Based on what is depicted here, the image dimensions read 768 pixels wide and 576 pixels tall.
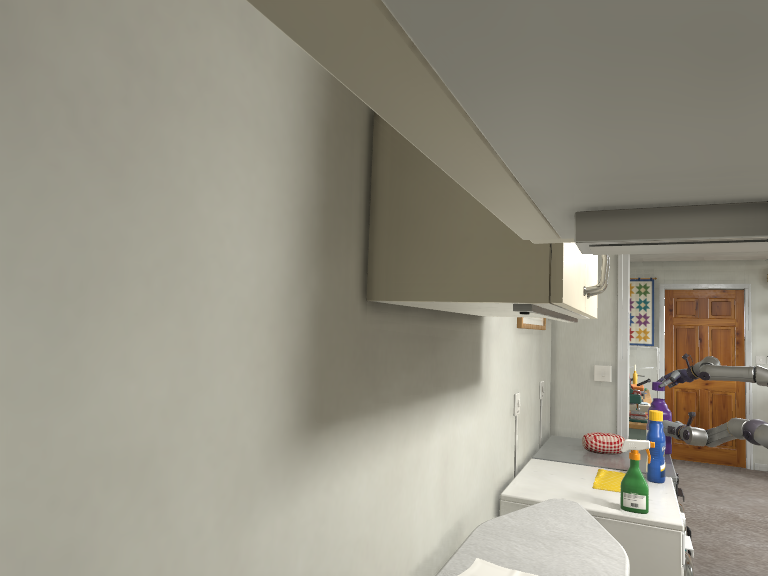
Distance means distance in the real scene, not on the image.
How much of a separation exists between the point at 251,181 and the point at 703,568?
385.1 centimetres

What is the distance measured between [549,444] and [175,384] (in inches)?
96.80

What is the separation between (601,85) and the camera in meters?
0.10

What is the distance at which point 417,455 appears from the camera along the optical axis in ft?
3.82

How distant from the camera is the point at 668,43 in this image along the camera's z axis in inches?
3.24

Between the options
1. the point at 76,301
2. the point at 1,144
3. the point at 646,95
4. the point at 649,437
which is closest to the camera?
the point at 646,95

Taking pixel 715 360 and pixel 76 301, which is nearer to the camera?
pixel 76 301

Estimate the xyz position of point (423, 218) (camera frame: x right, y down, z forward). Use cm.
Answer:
(6.7, -11.8, 90.4)

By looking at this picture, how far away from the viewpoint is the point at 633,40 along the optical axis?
8.2 centimetres

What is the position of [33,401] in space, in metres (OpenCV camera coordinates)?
(-0.277, 0.090, 0.422)

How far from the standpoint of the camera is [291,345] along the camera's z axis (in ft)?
2.42

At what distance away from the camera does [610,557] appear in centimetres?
126.6

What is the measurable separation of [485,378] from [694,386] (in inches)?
219.63

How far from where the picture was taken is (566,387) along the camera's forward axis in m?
2.95

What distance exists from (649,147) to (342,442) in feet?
2.63

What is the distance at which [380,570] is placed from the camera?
1.00 meters

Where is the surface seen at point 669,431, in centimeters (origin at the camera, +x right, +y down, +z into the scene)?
(129.2, 64.9, 241.0)

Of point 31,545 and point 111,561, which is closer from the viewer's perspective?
point 31,545

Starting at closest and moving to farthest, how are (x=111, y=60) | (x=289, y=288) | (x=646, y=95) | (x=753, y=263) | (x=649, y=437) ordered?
(x=646, y=95) < (x=111, y=60) < (x=289, y=288) < (x=649, y=437) < (x=753, y=263)

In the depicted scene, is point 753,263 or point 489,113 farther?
point 753,263

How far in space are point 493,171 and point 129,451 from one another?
0.48 metres

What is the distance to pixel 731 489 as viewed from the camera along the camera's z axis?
16.521 feet

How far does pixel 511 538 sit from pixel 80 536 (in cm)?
115.7
